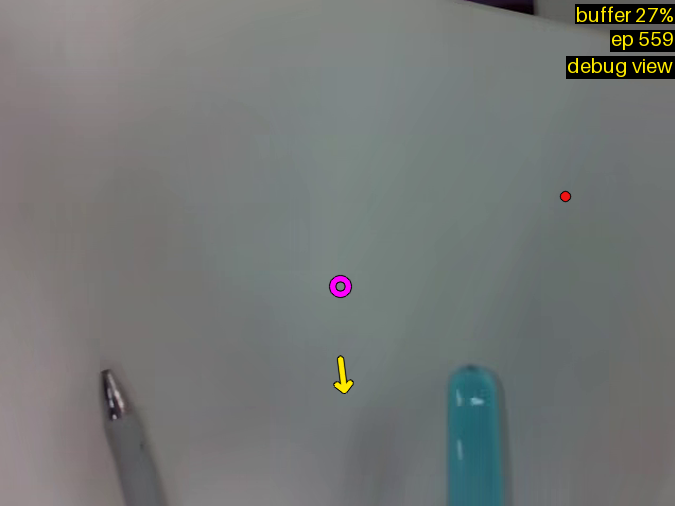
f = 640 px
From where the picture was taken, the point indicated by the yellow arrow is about 213 millimeters away.
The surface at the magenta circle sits 209 millimeters from the camera.
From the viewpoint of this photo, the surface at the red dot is 195 millimeters away.
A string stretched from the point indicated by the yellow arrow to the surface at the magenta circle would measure 35 millimeters.
